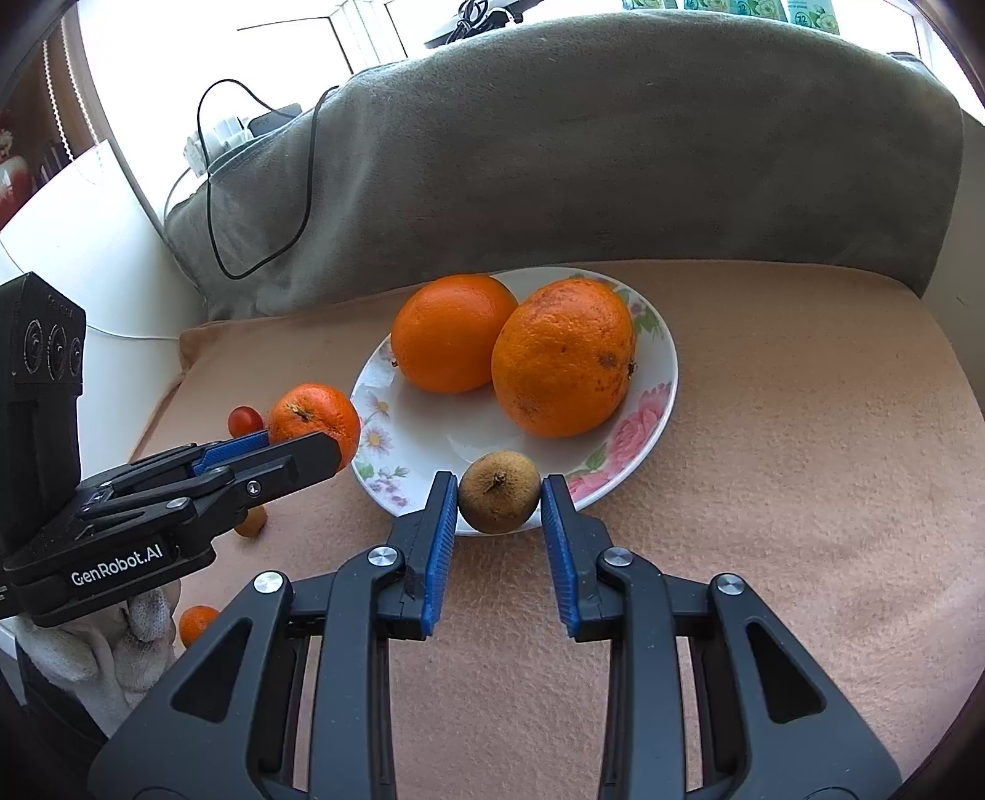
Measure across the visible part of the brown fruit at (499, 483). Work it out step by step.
Real span ≈ 2.7 cm
Opposite edges: (499, 450), (499, 534)
Span in the image = 534 - 450 = 84 px
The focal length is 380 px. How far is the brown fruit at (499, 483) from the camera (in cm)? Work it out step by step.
Depth = focal length * real span / span in the image = 380 * 2.7 / 84 = 12.2 cm
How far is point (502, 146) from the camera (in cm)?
19.6
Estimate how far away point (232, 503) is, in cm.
9.3
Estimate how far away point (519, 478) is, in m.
0.114
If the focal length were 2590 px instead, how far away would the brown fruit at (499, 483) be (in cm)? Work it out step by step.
Depth = focal length * real span / span in the image = 2590 * 2.7 / 84 = 83.3 cm
